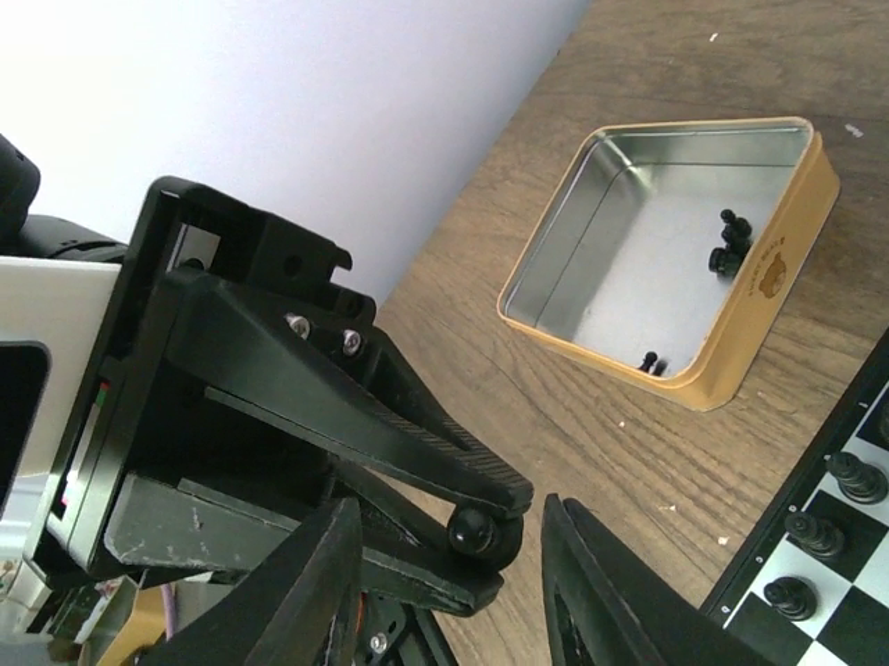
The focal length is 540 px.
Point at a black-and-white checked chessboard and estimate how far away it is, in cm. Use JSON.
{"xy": [848, 632], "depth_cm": 24.4}
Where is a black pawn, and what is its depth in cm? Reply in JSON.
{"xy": [792, 597], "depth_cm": 25.2}
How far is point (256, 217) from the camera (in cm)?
14.4
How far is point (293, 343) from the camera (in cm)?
11.6
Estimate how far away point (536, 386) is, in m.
0.46
